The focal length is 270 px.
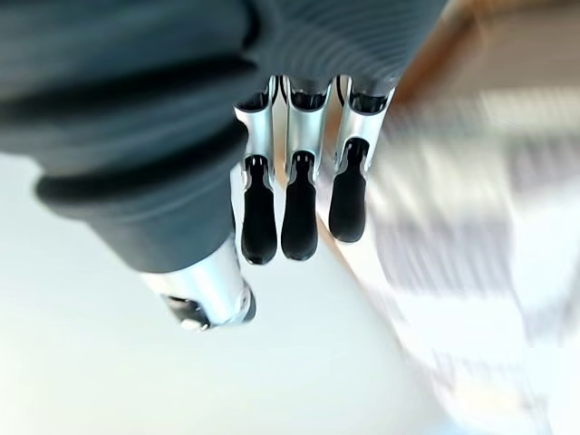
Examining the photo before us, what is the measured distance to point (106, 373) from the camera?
0.56m

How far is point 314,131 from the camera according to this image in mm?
126

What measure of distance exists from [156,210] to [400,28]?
68 mm

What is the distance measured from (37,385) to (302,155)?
0.71m

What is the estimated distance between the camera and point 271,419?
71.1cm

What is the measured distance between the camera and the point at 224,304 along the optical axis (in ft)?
0.32

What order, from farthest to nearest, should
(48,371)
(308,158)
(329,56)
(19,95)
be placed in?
1. (48,371)
2. (308,158)
3. (329,56)
4. (19,95)

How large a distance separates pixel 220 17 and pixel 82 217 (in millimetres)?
48

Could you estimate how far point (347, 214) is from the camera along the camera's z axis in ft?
0.40

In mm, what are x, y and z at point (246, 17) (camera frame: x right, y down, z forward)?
(-6, -37, 48)

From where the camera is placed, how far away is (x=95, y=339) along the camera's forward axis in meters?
0.55

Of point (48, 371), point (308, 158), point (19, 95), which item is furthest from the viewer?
point (48, 371)

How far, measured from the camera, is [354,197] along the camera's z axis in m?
0.12

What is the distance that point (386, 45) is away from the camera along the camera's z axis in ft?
0.21

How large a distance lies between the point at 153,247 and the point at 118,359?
0.64 metres

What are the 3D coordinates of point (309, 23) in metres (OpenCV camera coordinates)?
(0.005, -0.039, 0.052)

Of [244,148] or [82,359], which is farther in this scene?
[82,359]

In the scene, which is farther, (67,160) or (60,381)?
(60,381)

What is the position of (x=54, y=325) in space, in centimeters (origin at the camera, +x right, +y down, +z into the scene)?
(-43.4, 18.6, 51.8)

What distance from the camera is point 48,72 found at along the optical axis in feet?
0.13

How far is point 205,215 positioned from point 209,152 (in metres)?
0.02

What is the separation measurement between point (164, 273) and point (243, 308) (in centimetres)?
4.2

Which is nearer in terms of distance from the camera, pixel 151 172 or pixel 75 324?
pixel 151 172
